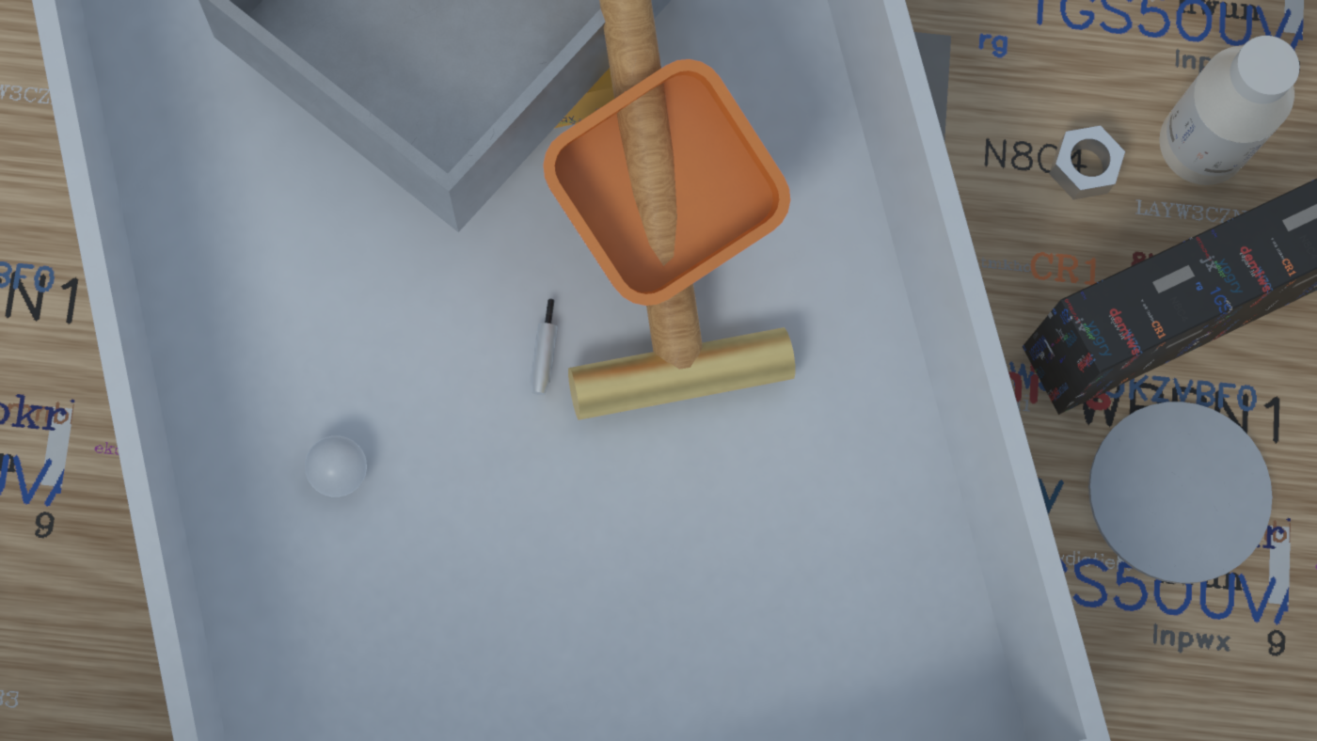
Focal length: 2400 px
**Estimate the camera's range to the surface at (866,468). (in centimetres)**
120.6

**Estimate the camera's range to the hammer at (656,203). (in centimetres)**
116.4

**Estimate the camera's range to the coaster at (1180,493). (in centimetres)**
121.1

